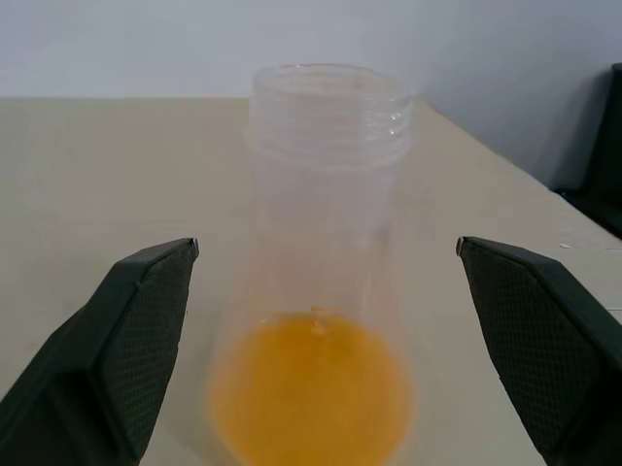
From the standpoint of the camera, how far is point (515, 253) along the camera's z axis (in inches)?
3.17

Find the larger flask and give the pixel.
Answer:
(330, 125)

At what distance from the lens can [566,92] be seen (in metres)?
0.803

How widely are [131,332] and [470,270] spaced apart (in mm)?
78

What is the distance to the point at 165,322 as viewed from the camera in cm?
7.8

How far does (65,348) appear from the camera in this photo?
58mm

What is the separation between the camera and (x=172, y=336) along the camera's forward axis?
0.272ft

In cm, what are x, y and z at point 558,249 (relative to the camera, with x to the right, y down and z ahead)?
(20.7, 1.4, 31.1)

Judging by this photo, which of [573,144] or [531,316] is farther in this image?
[573,144]

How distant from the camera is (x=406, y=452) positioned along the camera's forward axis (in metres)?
0.159

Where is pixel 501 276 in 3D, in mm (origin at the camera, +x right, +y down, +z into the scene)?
(42, 9, 82)

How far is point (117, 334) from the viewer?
0.197 ft

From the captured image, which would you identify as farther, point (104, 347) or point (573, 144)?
point (573, 144)

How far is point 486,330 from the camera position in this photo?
0.088 meters

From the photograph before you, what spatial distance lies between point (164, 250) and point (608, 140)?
1023 mm

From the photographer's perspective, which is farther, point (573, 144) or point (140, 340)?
point (573, 144)

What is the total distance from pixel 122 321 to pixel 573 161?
1.022 metres
